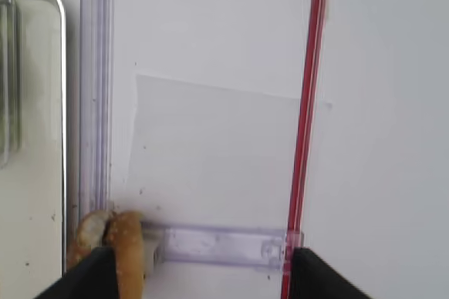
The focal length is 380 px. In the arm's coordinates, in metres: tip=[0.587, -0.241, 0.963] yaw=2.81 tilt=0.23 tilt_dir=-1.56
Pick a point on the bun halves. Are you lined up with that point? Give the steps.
Bun halves: pixel (126, 263)
Going straight down, the gripper lands at: (221, 176)
Error right in the image ≈ -0.056 m
Error up in the image ≈ -0.043 m
Image right, in the arm's axes = (cos(yaw), sin(yaw)) = (cos(2.81), sin(2.81)) = (-0.946, 0.326)
Image up, in the arm's axes = (-sin(yaw), cos(yaw)) = (-0.326, -0.946)
Move = error right × image right + error up × image up = -0.056 × (-0.946, 0.326) + (-0.043) × (-0.326, -0.946) = (0.067, 0.022) m
Goal = tip + move = (0.587, -0.241) + (0.067, 0.022) = (0.654, -0.219) m
Distance to move = √(0.067² + 0.022²) = 0.071 m
Lined up (within 0.02 m)? 0.071 ≥ 0.02, so no
